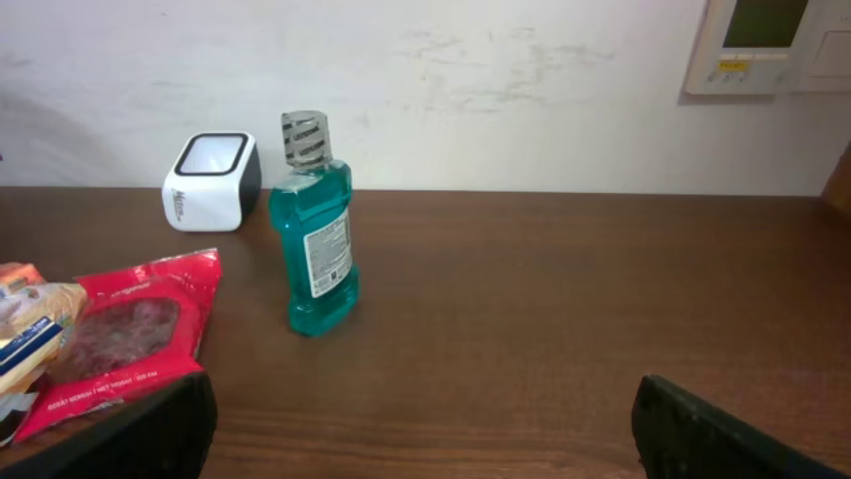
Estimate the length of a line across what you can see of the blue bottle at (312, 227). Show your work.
Physical size ≈ 17.7 cm
Edge pixels: (304, 112), (321, 334)
Apparent size = sqrt((321 - 304)^2 + (334 - 112)^2) = 223 px
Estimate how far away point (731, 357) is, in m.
0.339
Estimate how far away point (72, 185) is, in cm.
65.2
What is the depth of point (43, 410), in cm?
27.0
